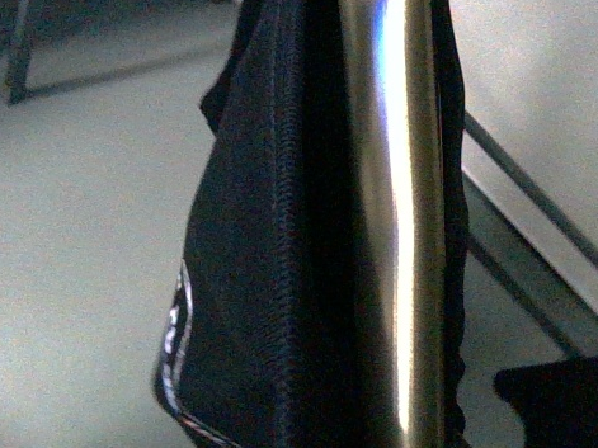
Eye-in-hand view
> At what distance from the camera does the surface at (423, 345) appear? A rough figure will do. Say it as you would aloud.
seventy-nine millimetres
> Give me the range from the camera to the surface at (427, 212). A rough figure will do. Say it as you would aloud.
eighty-three millimetres
> Q: distance between the surface at (423, 345) and the surface at (287, 196)? A rough figure will do. Say it as you would aloud.
thirty-two millimetres
> So is the surface at (287, 196) further from the camera than 160 millimetres, would you say? Return a boolean.
false
> Estimate the distance between the camera and the surface at (340, 432). A rough figure will do. Say it as you would aloud.
seventy-four millimetres
> What is the distance between the camera and the surface at (362, 270)? A rough figure will do. Say it as you would aloud.
eighty-four millimetres
> Estimate the camera's range to the surface at (367, 427). A rough figure will do. Say it as you would aloud.
seventy-nine millimetres
